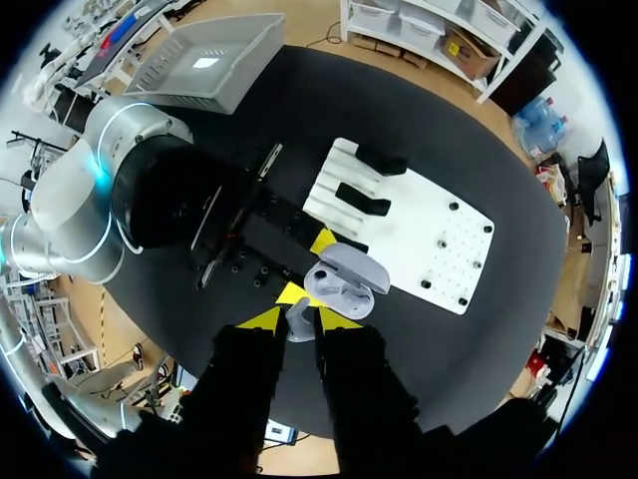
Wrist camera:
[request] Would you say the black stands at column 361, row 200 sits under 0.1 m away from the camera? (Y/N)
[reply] N
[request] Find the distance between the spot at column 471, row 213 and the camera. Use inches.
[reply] Roughly 9.9 in.
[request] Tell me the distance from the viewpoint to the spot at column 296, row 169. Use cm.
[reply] Its depth is about 29.1 cm.
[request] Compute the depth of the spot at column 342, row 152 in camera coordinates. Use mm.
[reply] I'd say 276 mm.
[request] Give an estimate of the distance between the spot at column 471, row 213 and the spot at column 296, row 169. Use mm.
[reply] Around 276 mm.
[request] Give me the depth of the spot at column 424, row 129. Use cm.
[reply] Depth: 27.3 cm.
